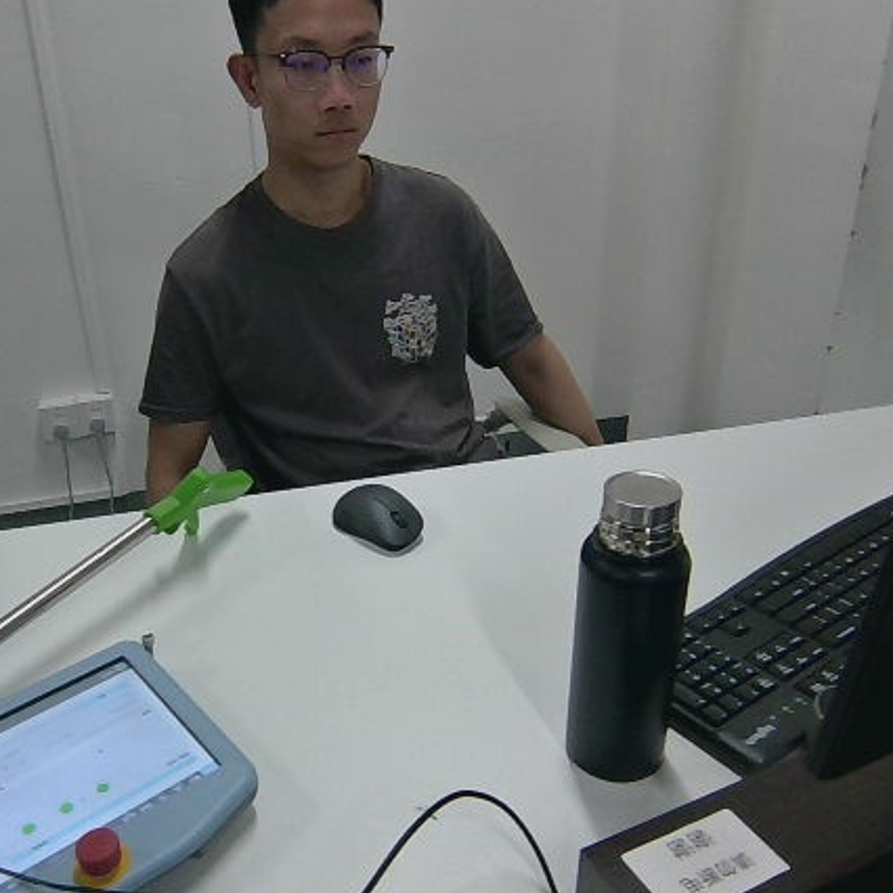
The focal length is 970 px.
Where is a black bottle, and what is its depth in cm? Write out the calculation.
Pixel: (634, 556)
Edge pixels: (576, 620), (680, 632)
Size in pixels = sqrt((680 - 576)^2 + (632 - 620)^2) = 105 px
Real size: about 6.7 cm
Depth = focal length * real size / size in pixels = 970 * 6.7 / 105 = 61.9 cm
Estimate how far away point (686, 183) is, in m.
2.005
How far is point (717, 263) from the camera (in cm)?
207.6
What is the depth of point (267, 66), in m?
1.131
